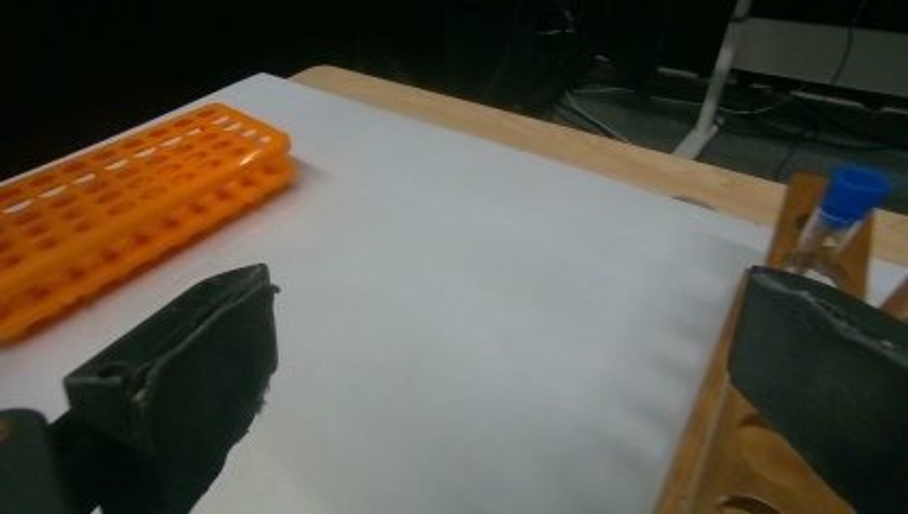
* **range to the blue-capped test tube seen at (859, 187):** 16.2 cm
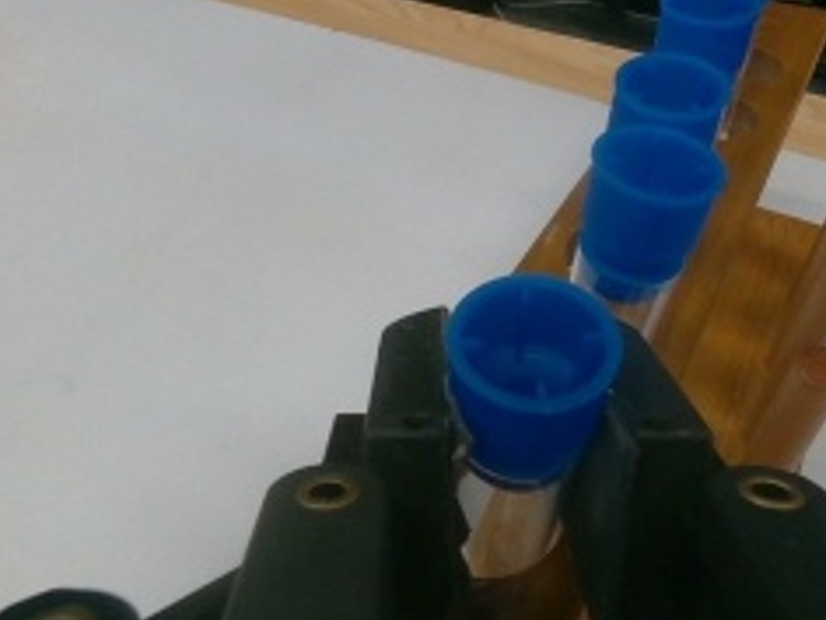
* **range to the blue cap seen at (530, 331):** 8.7 cm
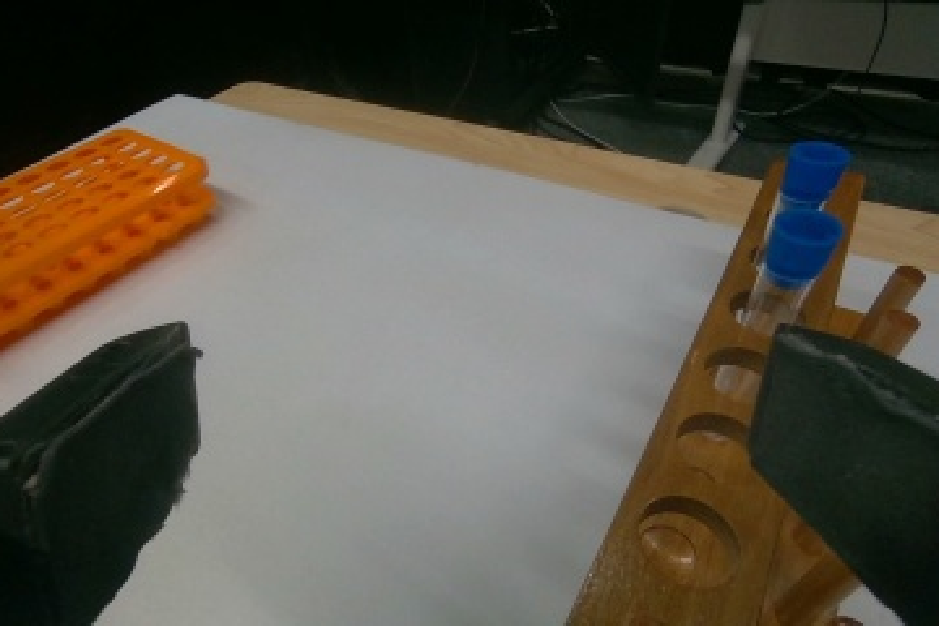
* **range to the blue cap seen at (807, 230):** 15.4 cm
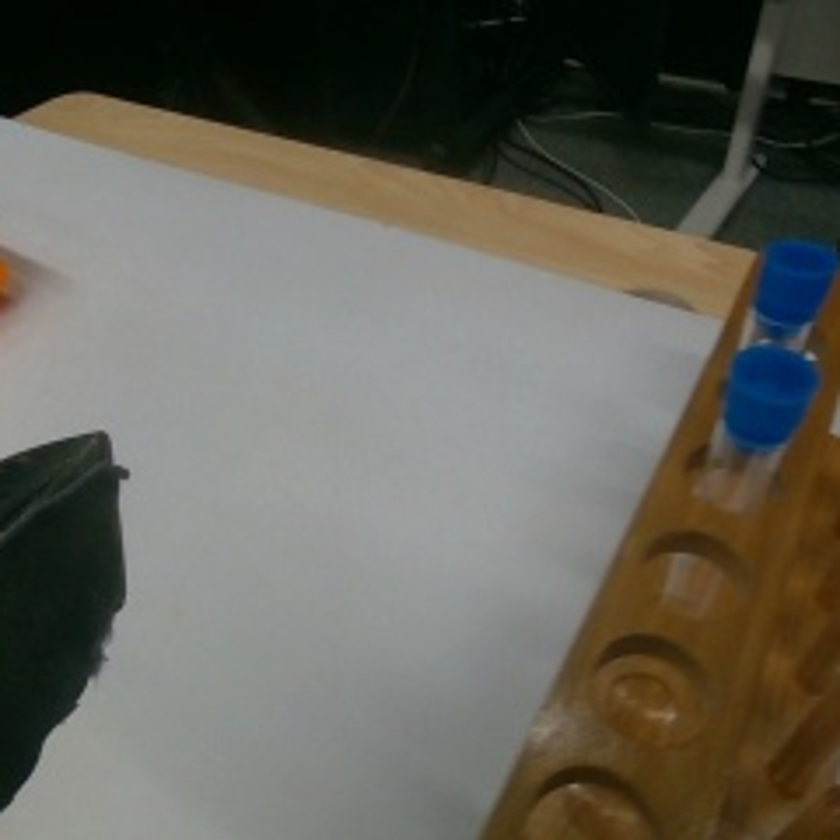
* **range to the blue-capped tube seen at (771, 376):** 14.8 cm
